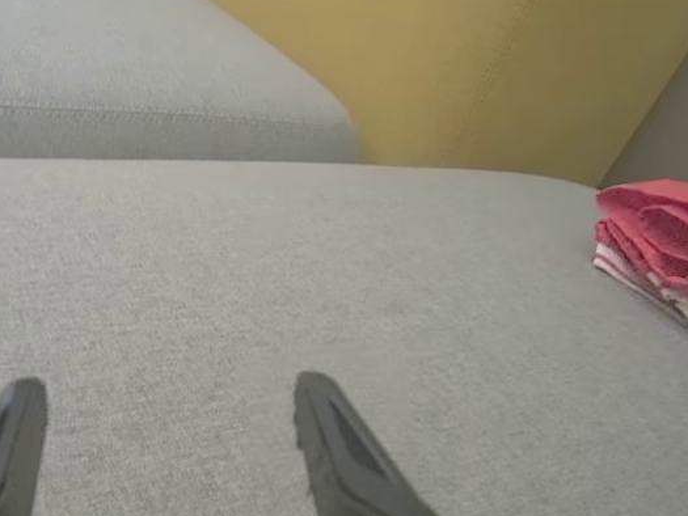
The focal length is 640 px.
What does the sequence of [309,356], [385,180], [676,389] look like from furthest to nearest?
[385,180]
[676,389]
[309,356]

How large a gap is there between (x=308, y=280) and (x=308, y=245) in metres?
0.04

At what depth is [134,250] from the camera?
26.9 cm

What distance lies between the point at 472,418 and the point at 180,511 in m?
0.12

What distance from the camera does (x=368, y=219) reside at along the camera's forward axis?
390mm

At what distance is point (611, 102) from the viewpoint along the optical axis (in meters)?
0.82

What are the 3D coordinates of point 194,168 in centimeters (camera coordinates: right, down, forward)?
(-9.0, -5.6, 39.1)

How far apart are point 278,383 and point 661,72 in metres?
0.76

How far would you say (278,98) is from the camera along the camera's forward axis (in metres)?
0.68

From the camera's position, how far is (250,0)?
0.99m

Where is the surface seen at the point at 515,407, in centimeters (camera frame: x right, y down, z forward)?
(6.5, 5.9, 26.8)

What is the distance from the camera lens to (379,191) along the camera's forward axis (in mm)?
449

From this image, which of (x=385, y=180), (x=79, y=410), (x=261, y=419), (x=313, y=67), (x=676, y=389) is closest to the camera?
(x=79, y=410)

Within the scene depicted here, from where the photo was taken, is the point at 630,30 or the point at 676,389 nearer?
the point at 676,389

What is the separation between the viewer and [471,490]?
8.60 inches

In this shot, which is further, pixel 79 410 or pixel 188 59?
pixel 188 59

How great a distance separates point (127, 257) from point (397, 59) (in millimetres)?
574

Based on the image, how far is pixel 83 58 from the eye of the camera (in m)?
0.56

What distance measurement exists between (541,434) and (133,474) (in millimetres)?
160

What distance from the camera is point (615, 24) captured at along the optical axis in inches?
29.13

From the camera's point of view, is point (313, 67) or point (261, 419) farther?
point (313, 67)

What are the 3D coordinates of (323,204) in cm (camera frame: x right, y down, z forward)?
(-1.3, -3.1, 38.9)

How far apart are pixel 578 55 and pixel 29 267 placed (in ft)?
2.12
